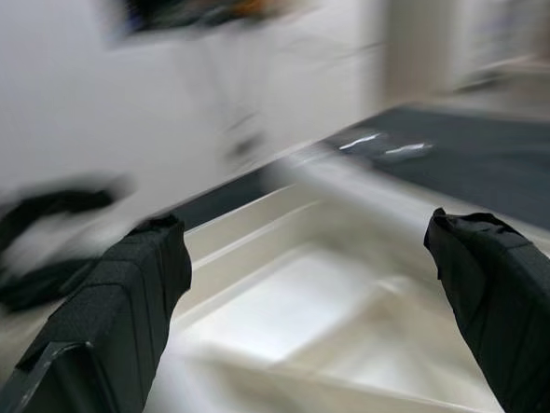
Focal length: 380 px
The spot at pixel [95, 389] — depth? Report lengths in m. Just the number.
0.061

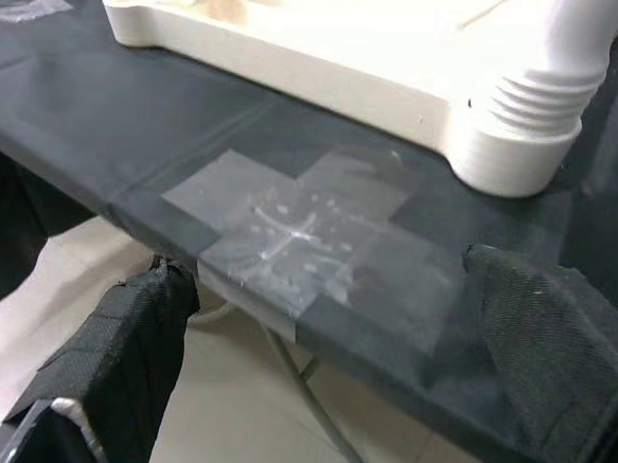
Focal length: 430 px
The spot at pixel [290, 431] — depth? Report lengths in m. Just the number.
0.808

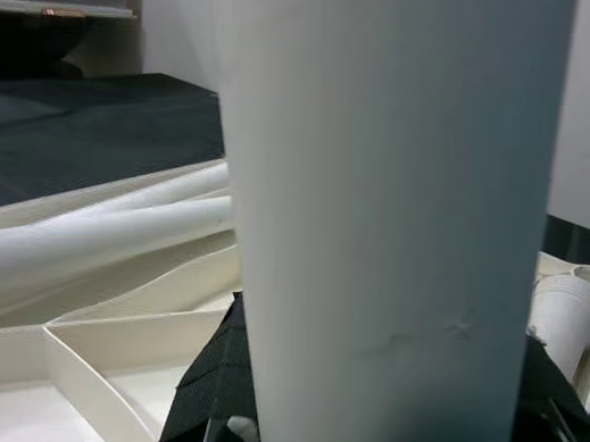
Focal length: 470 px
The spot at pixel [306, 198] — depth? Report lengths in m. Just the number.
0.054

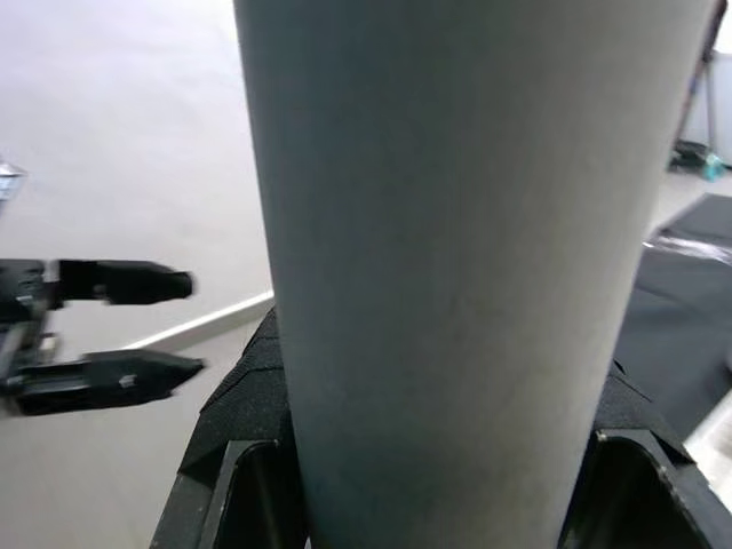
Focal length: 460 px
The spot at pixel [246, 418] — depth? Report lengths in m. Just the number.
0.063

